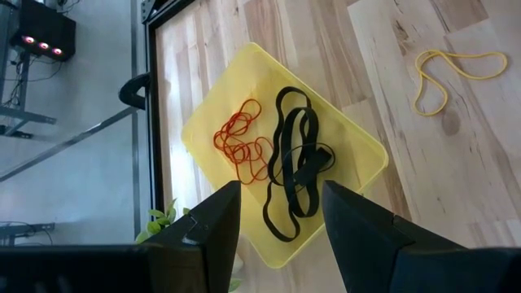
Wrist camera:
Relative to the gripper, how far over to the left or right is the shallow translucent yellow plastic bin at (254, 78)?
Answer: Left by 2.4 cm.
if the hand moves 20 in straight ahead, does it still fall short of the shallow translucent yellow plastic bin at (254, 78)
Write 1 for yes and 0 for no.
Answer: 0
